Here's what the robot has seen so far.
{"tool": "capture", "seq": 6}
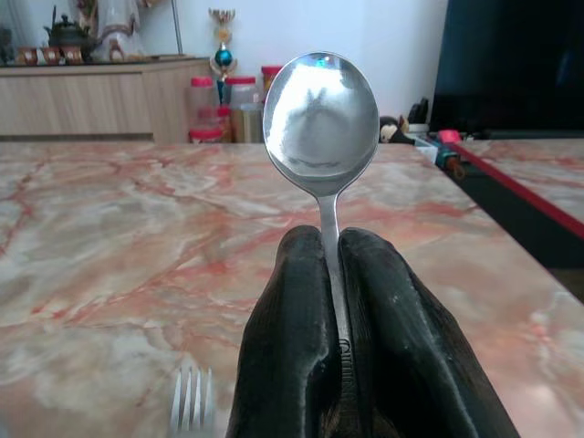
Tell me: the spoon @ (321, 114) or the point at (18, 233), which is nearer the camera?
The spoon @ (321, 114) is closest.
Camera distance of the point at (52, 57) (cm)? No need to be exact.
The point at (52, 57) sits about 93 cm away.
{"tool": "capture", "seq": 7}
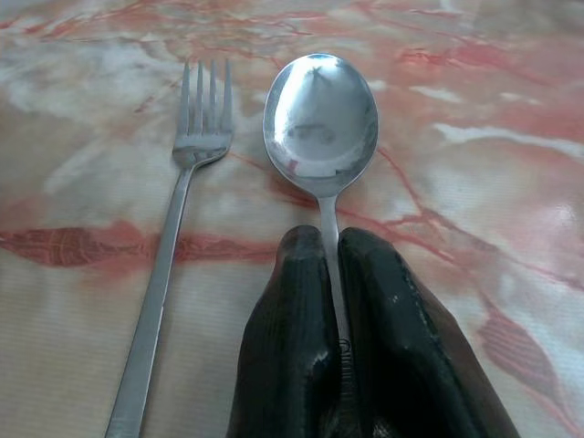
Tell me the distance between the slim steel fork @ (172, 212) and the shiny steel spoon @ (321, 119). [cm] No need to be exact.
It comes to 6 cm.
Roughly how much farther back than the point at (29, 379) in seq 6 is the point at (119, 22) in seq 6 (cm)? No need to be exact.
It's 89 cm farther away.
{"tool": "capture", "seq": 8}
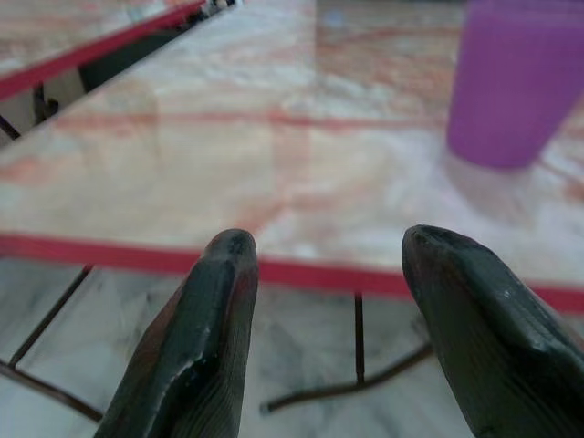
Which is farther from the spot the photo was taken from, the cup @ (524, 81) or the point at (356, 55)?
The point at (356, 55), it's more distant.
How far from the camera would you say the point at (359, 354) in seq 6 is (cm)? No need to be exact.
7 cm.
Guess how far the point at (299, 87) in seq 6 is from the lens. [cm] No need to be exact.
That's 13 cm.
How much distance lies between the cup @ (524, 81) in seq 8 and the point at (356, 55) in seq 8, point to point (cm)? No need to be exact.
About 23 cm, straight-line.
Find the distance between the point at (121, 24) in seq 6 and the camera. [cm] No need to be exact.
The depth is 113 cm.
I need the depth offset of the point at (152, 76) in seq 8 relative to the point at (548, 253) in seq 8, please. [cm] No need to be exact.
Approximately 17 cm.
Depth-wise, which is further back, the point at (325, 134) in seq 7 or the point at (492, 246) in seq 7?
Probably the point at (325, 134) in seq 7.
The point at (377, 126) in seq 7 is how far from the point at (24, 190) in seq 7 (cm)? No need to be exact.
approx 13 cm
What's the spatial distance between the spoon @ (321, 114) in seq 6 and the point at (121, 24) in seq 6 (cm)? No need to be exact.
The distance is about 126 cm.
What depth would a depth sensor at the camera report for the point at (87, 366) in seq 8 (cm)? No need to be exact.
Its depth is about 82 cm.
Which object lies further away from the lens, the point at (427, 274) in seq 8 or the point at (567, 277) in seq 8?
The point at (567, 277) in seq 8.
